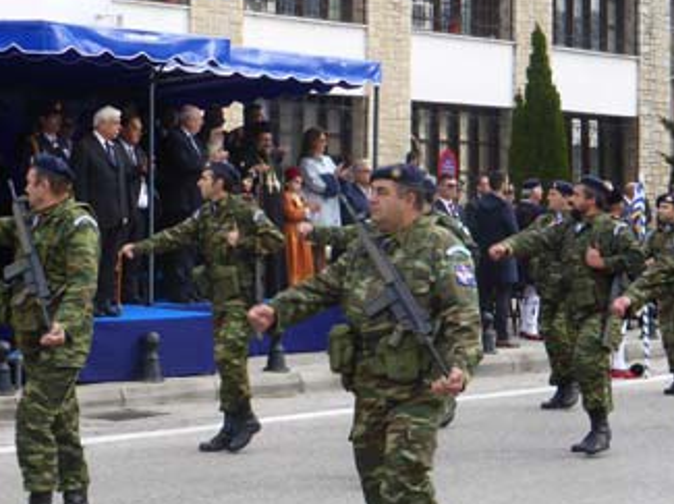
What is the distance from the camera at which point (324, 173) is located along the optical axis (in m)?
18.0

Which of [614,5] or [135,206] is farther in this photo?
[614,5]

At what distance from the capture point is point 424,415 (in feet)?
23.1

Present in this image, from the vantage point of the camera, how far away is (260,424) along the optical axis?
12.7m

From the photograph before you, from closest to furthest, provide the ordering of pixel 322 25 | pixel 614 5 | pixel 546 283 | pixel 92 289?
1. pixel 92 289
2. pixel 546 283
3. pixel 322 25
4. pixel 614 5

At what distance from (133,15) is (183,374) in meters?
13.7

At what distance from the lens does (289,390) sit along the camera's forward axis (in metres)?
15.3

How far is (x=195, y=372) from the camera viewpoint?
50.6 ft

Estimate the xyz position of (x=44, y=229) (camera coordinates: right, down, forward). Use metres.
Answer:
(-1.48, -0.12, 8.52)

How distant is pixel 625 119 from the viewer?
38.1m

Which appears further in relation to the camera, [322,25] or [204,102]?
[322,25]

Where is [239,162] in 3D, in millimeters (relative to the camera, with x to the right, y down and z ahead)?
(-1039, -951, 17956)

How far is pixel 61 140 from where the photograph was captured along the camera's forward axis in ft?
53.4

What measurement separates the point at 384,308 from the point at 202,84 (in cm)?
1164

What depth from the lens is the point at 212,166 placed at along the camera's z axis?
1162 cm

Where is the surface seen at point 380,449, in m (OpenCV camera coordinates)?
(0.18, 0.84, 7.15)

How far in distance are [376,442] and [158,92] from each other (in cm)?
1189

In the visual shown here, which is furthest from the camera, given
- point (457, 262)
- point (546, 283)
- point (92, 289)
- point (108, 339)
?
point (108, 339)

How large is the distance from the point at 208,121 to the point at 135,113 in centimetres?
77

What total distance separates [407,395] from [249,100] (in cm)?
1240

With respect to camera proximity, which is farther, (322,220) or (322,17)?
(322,17)

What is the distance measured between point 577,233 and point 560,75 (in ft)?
80.2

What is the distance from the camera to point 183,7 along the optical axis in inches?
1134
